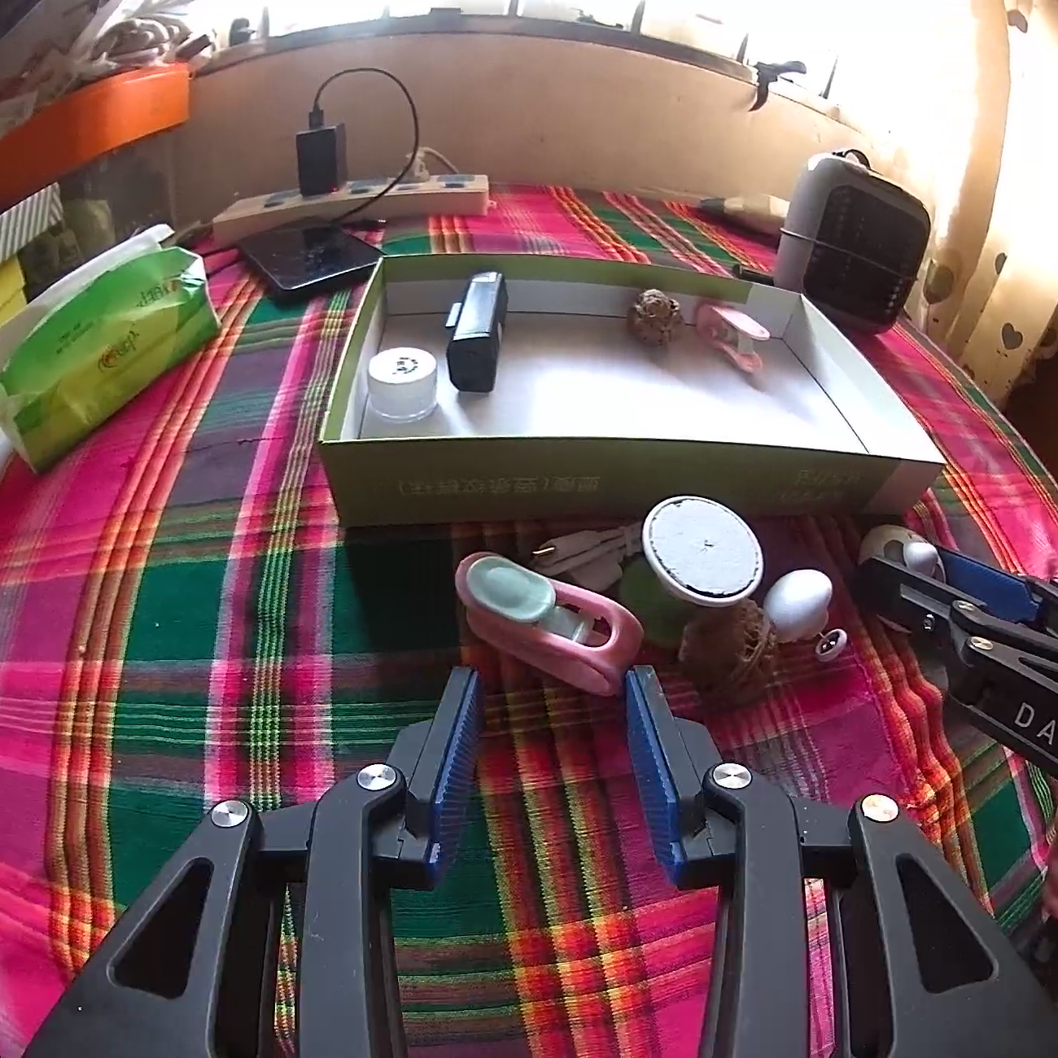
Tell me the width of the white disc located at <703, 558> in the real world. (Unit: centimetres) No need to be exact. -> 3 centimetres or so.
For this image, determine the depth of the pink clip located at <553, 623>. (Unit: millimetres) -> About 123 millimetres from the camera.
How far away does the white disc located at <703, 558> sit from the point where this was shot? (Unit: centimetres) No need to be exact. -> Around 12 centimetres.
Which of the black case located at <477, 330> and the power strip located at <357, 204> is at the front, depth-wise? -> The black case, by the look of it.
